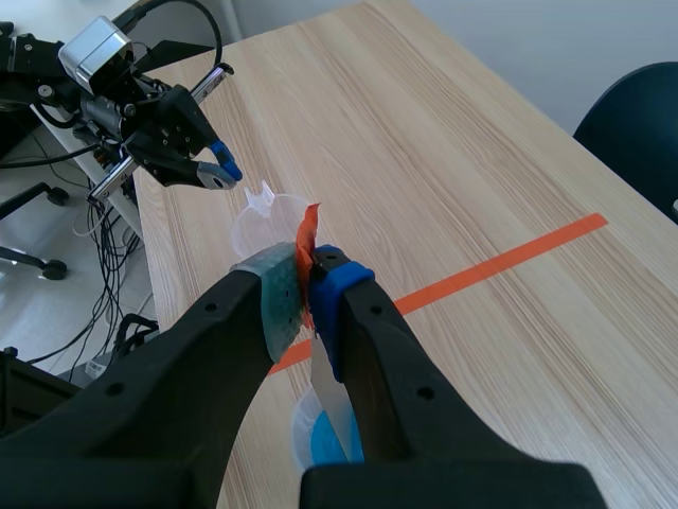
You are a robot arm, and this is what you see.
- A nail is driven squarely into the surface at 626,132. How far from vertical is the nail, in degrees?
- about 64 deg
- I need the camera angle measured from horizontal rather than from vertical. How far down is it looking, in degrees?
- about 56 deg
